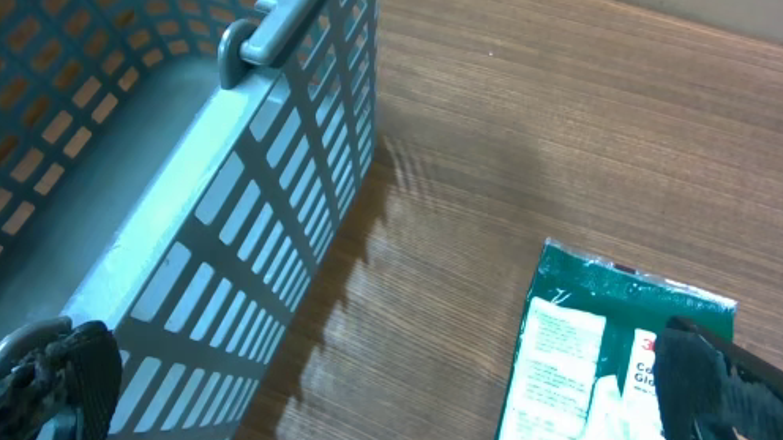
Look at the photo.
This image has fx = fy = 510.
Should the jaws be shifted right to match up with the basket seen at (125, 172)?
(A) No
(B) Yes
A
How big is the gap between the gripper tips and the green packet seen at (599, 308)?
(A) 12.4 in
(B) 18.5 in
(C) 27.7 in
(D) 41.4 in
A
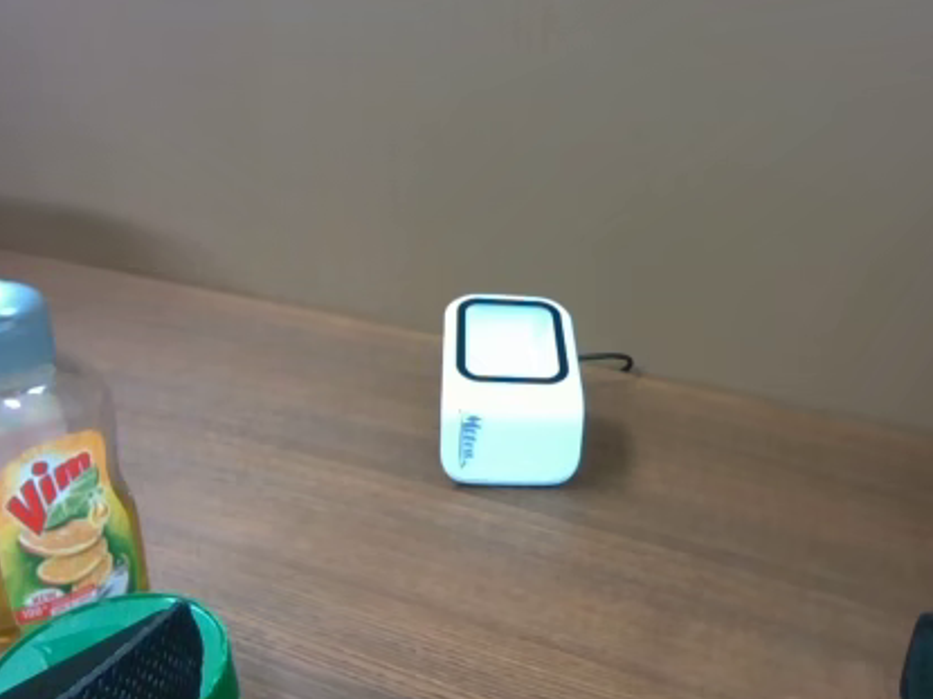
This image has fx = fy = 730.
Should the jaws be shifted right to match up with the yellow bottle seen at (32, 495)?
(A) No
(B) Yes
A
